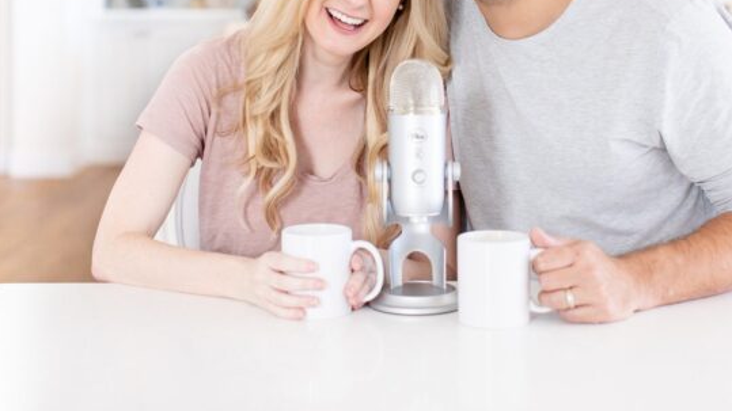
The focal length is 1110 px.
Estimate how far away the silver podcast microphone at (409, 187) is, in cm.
125.7
